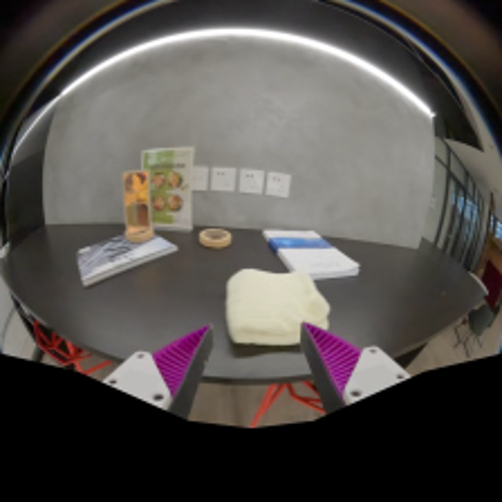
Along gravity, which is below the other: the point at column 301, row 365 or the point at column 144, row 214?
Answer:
The point at column 301, row 365
